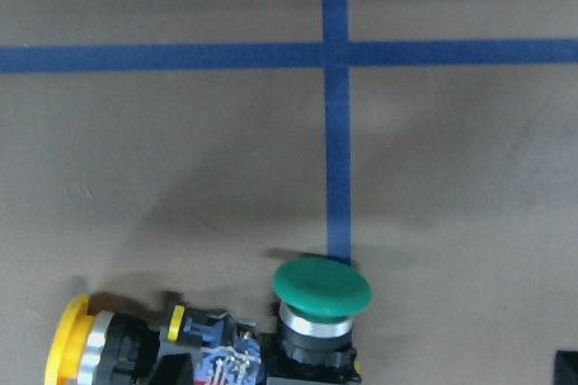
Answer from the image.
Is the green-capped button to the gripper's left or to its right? I'd say left.
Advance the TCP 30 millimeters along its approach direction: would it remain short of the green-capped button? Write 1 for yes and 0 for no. 1
